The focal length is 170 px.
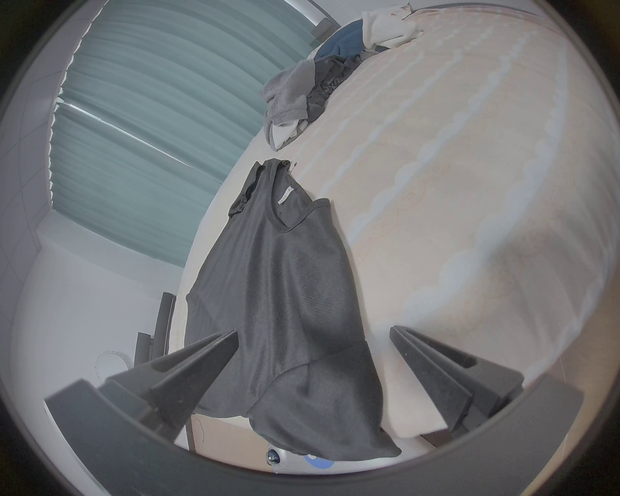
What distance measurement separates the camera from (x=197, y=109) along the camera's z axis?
100.8 cm

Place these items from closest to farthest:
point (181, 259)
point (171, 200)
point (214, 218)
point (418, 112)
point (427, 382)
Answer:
point (427, 382)
point (418, 112)
point (214, 218)
point (171, 200)
point (181, 259)

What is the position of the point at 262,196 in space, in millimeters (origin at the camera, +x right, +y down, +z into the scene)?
(-91, -99, 310)

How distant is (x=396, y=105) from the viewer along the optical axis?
15.1 cm

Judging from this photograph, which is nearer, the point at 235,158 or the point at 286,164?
the point at 286,164

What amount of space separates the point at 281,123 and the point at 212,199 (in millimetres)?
1732

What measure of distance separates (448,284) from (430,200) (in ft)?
0.188

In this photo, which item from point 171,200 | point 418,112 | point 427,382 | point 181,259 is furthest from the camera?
point 181,259

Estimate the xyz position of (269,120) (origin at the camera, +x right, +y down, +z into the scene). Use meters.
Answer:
(-0.108, -0.348, 0.383)

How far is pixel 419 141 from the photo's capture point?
0.378 feet

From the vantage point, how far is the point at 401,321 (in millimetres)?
85

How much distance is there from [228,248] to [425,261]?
384 mm

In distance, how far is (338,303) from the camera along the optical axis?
113mm

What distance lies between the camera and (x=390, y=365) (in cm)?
7.9

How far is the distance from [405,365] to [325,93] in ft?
1.641

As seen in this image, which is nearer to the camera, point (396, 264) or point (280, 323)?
point (396, 264)

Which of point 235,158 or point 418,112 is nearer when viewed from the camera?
point 418,112

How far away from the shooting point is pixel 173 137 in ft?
3.583

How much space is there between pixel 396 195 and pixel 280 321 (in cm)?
14.7

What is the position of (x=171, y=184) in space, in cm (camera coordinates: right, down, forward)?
(-146.8, -66.9, 140.1)

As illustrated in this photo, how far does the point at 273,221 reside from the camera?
224 millimetres

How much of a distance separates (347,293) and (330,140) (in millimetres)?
223

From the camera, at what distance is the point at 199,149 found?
1.265 meters
